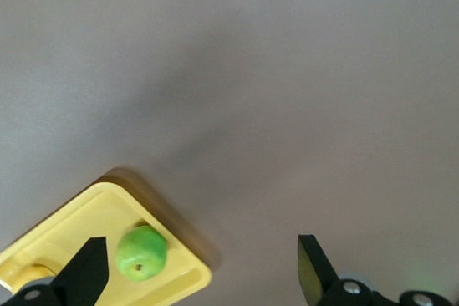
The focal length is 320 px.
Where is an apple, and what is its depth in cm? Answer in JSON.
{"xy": [142, 253], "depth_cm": 49.2}
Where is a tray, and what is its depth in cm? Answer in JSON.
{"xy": [47, 236], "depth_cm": 56.4}
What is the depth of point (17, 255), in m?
0.575
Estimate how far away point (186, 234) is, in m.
0.556
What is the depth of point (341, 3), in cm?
38.8
